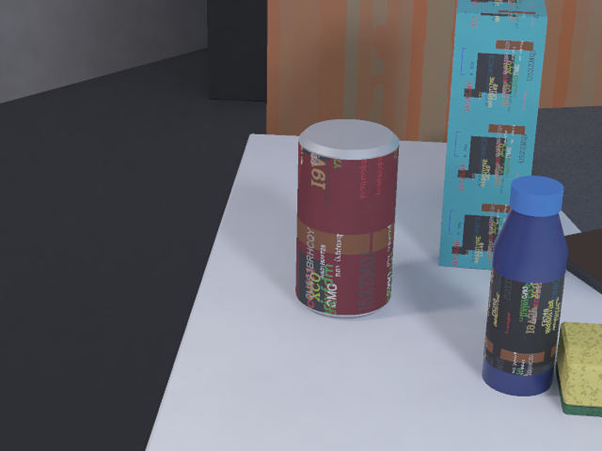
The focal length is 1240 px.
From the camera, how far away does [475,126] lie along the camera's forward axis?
86.2cm

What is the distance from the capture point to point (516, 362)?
74.2 cm

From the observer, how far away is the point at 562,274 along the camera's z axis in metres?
0.73

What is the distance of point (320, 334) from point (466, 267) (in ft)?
0.48

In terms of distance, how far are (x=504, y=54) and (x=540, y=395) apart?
23.5 cm

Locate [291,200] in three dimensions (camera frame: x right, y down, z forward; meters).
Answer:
(-0.008, -0.020, 1.016)

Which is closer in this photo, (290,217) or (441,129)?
(290,217)

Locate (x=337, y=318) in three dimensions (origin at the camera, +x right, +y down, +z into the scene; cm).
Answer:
(2.4, 6.3, 83.6)

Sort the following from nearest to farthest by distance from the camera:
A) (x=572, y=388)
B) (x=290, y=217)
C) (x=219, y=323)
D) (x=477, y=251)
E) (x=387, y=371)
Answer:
(x=572, y=388)
(x=387, y=371)
(x=219, y=323)
(x=477, y=251)
(x=290, y=217)

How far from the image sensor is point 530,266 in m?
0.71

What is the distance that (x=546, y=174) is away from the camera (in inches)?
42.46

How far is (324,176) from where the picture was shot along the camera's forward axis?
79.2 cm

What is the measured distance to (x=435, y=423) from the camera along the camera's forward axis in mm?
723

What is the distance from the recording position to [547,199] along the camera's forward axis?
0.70m

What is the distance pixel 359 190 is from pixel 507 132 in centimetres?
13.3

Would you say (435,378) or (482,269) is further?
(482,269)

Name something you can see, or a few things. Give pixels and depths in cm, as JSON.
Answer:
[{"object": "bottle", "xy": [526, 290], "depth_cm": 72.2}, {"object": "box", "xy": [489, 122], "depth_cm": 86.0}]

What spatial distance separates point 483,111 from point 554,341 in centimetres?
18.8
